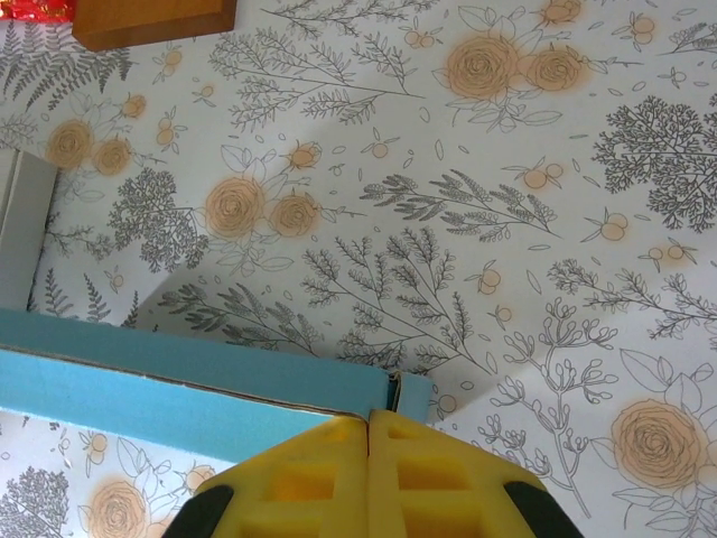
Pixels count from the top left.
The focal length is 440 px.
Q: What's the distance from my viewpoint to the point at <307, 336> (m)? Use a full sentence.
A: From the lens, the point at <307, 336> is about 0.249 m away.
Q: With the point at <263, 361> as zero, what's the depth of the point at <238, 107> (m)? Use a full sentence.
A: Compared with the point at <263, 361>, the point at <238, 107> is farther from the lens by 0.171 m.
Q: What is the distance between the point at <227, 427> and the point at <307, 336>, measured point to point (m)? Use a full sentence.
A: Measured point to point, the point at <227, 427> and the point at <307, 336> are 0.144 m apart.
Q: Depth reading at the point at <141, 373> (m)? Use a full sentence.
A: In camera coordinates, the point at <141, 373> has a depth of 0.114 m.
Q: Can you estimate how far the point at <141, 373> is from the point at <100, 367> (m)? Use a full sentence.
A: The straight-line distance between the point at <100, 367> and the point at <141, 373> is 0.013 m.
